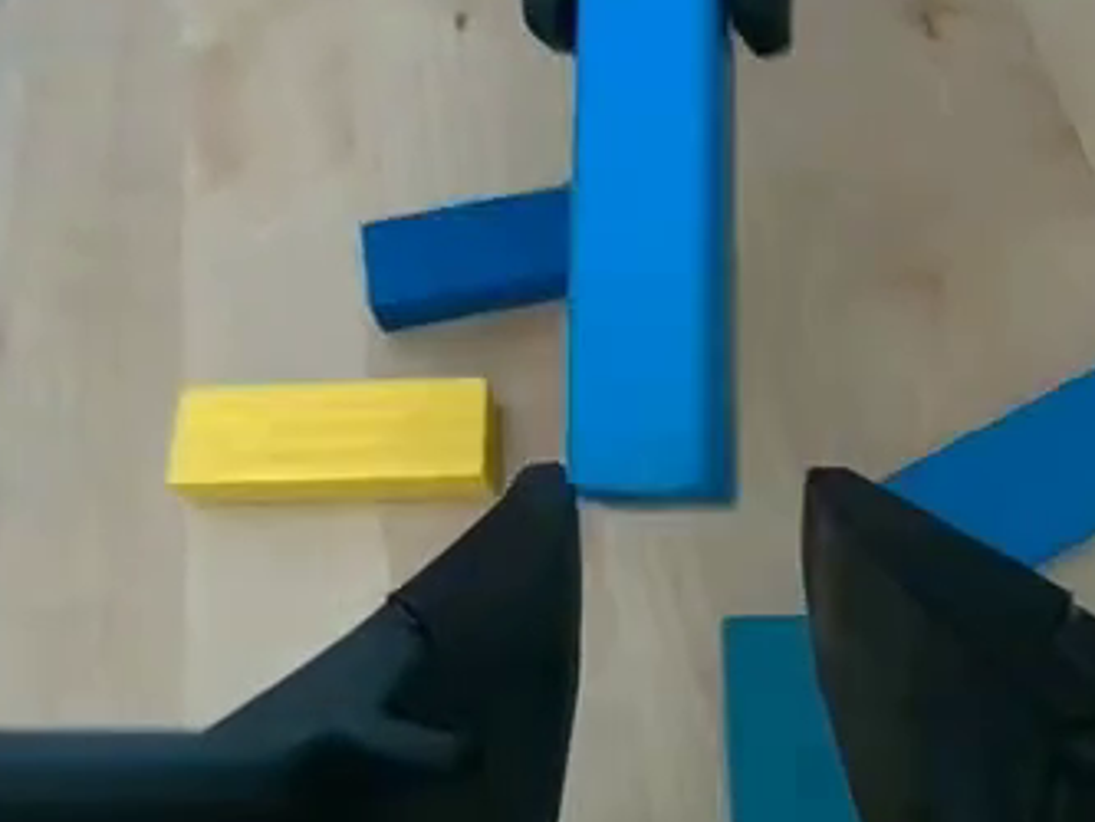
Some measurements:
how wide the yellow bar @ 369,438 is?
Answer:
2.5 cm
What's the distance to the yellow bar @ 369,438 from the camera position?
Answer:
23.7 cm
